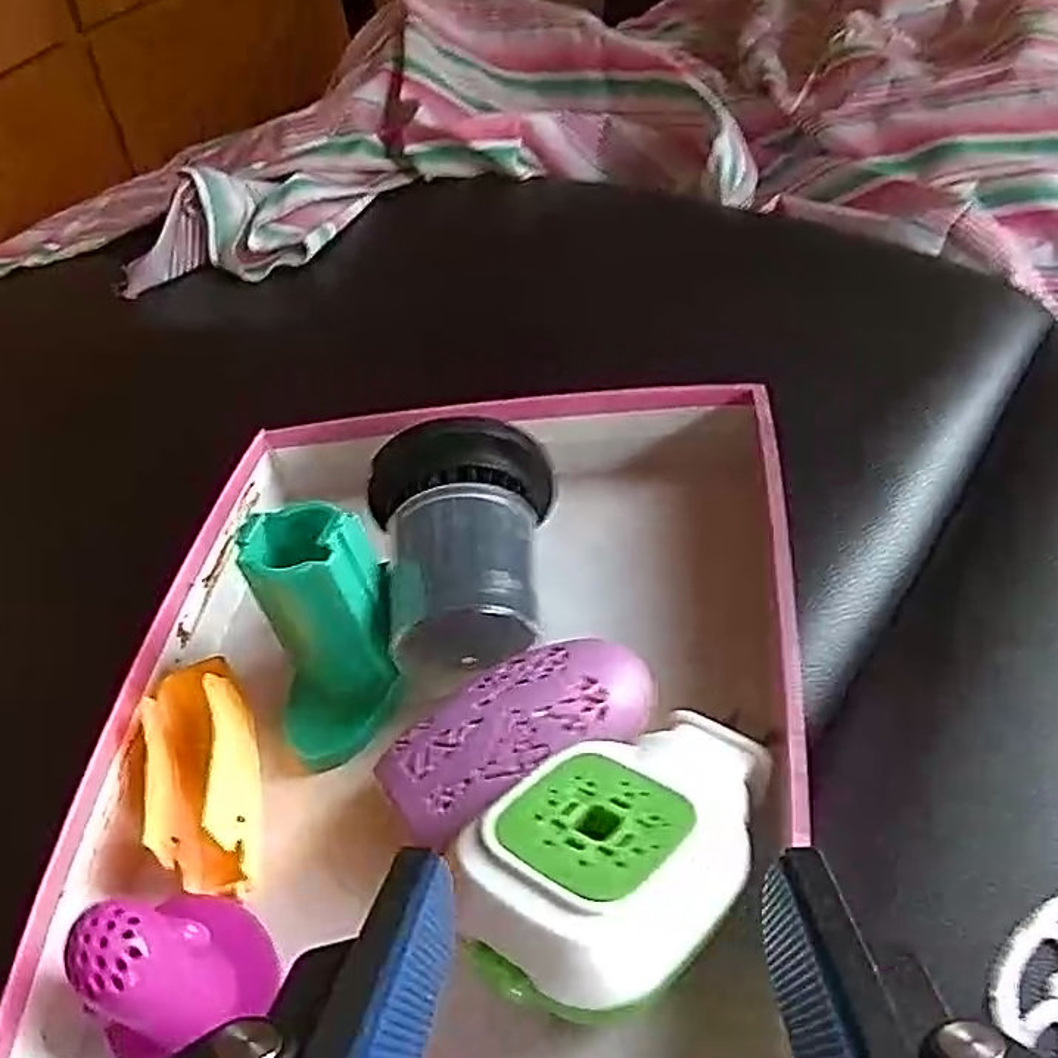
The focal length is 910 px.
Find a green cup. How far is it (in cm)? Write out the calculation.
Pixel: (319, 616)
Endpoints: (292, 503), (365, 748)
Apparent size = sqrt((365 - 292)**2 + (748 - 503)**2) = 256 px
Actual size ~ 7.2 cm
Distance from the camera = focal length * actual size / apparent size = 910 * 7.2 / 256 = 25.6 cm
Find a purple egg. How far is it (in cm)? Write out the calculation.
Pixel: (517, 734)
Endpoints: (389, 800), (638, 657)
Apparent size = sqrt((638 - 389)**2 + (800 - 657)**2) = 287 px
Actual size ~ 7.1 cm
Distance from the camera = focal length * actual size / apparent size = 910 * 7.1 / 287 = 22.5 cm
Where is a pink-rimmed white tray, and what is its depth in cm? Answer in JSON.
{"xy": [783, 631], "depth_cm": 22.0}
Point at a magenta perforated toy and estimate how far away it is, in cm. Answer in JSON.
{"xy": [171, 962], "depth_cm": 18.1}
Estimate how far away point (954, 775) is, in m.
0.227
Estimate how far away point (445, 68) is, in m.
0.591
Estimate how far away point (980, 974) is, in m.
0.190
